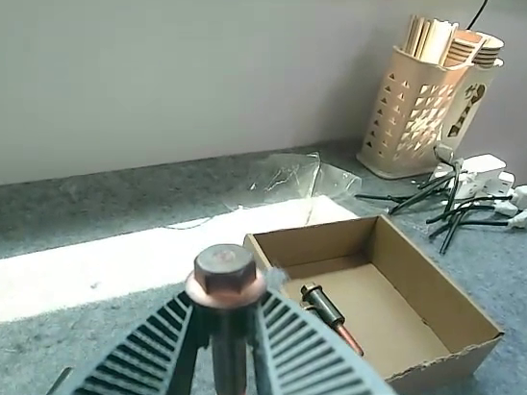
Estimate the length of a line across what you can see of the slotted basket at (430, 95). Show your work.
Real size ~ 15.3 cm
Edge pixels: (391, 178), (428, 64)
Size in the image = sqrt((428 - 391)**2 + (178 - 64)**2) = 120 px
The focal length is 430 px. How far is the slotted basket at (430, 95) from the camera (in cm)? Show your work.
Distance = focal length * real size / size in the image = 430 * 15.3 / 120 = 54.8 cm
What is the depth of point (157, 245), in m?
0.419
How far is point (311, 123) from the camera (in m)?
0.629
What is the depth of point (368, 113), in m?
0.676
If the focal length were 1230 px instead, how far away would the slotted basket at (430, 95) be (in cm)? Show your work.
Distance = focal length * real size / size in the image = 1230 * 15.3 / 120 = 156.8 cm
